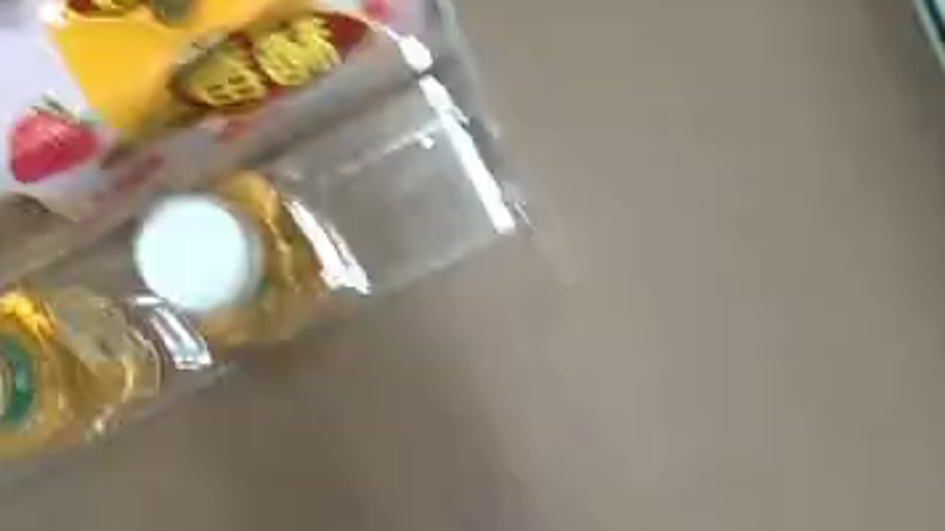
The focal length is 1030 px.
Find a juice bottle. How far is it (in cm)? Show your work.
Position in the image: (33, 375)
Edge pixels: (15, 290), (15, 452)
Size in pixels = 452 - 290 = 162 px
Real size ≈ 6.6 cm
Distance from the camera = focal length × real size / size in pixels = 1030 × 6.6 / 162 = 42.0 cm
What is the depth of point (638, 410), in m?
0.498
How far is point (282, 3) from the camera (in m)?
0.330
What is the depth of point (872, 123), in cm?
48.6
